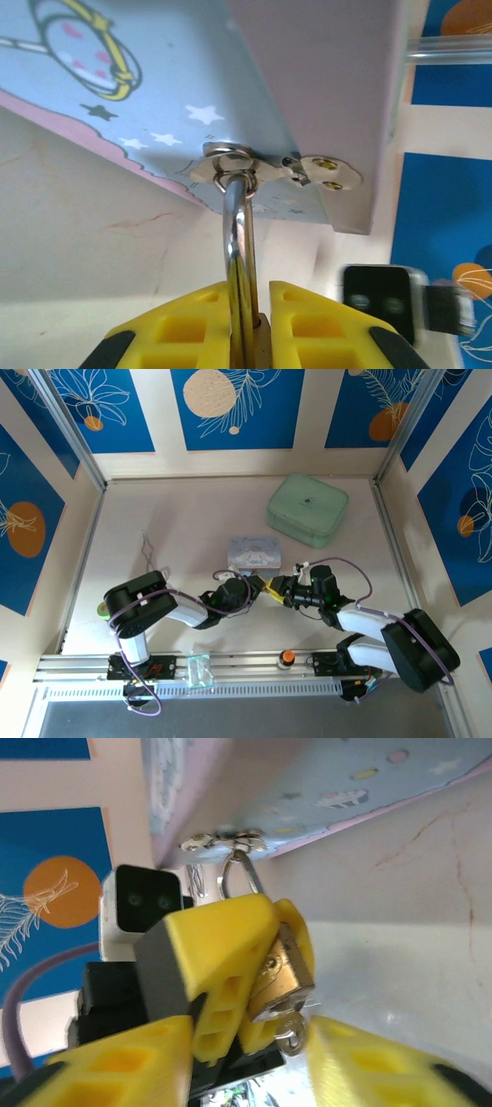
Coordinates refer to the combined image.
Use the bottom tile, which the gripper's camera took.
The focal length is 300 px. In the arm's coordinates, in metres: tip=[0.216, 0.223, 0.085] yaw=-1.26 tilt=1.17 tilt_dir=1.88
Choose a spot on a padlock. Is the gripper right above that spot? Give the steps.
Padlock: pixel (283, 973)
Spot straight below the gripper: (423, 974)
Offset right in the image ≈ -0.005 m
Offset up in the image ≈ 0.014 m
Image right, in the arm's axes = (cos(yaw), sin(yaw)) = (cos(-1.26), sin(-1.26)) = (0.306, -0.952)
Image up, in the arm's axes = (-sin(yaw), cos(yaw)) = (0.952, 0.306)
Move = offset right × image right + offset up × image up = -0.005 × (0.306, -0.952) + 0.014 × (0.952, 0.306) = (0.012, 0.009) m
Target = tip + move = (0.216, 0.223) + (0.012, 0.009) = (0.228, 0.232) m
Distance to move = √(0.012² + 0.009²) = 0.015 m
Lined up (within 0.02 m)? 0.015 < 0.02, so yes
